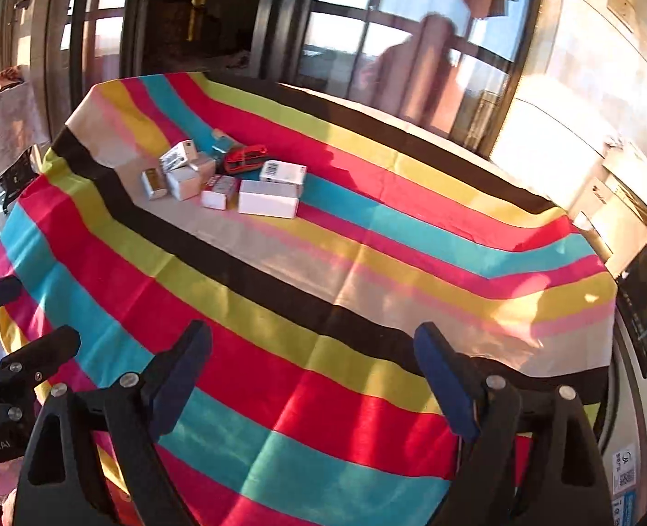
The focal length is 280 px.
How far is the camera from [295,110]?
1.538 feet

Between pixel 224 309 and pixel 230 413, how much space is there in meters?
0.108

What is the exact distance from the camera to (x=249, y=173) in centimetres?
44.1

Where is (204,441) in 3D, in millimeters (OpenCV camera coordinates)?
(-90, 141, 174)

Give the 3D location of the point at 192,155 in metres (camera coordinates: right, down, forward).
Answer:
(-0.195, -0.158, 0.365)

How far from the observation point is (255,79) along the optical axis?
47.3 cm

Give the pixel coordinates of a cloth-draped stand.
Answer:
(8, 115)

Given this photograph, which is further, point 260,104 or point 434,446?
point 260,104

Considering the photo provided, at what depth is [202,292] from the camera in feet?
0.904

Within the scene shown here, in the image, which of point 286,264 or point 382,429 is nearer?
point 382,429

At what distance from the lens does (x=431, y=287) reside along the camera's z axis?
36.6cm

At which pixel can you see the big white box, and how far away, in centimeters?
[269,199], 37.8 centimeters

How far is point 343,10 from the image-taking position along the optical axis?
466 mm

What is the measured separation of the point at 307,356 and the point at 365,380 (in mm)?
59

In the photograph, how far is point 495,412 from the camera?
0.058 m

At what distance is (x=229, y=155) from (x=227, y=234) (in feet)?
0.488

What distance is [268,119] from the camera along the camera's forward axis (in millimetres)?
474

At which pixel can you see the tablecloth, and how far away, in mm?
(356,280), 344 mm

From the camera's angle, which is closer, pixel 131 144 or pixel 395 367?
pixel 395 367

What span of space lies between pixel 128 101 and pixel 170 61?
194.1cm
